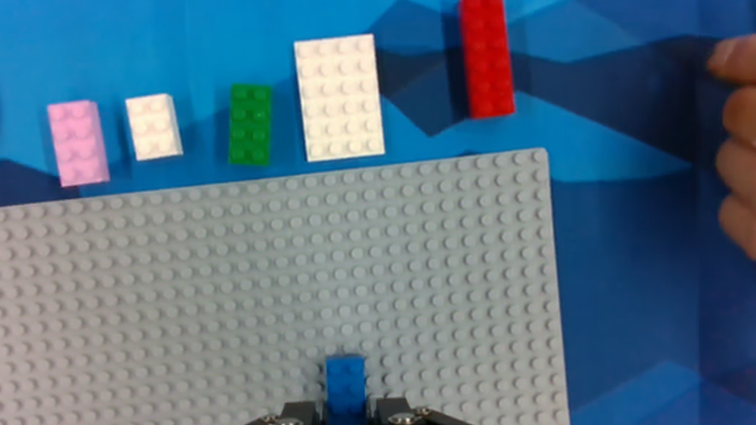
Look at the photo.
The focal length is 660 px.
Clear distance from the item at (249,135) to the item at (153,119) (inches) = 0.8
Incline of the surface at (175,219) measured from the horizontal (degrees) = 1
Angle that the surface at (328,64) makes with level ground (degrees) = 0
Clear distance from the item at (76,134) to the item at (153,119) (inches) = 0.5
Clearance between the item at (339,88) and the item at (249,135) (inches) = 0.5
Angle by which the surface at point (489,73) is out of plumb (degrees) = 86
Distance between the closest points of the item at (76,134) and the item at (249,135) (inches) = 1.9
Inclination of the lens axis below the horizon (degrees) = 85
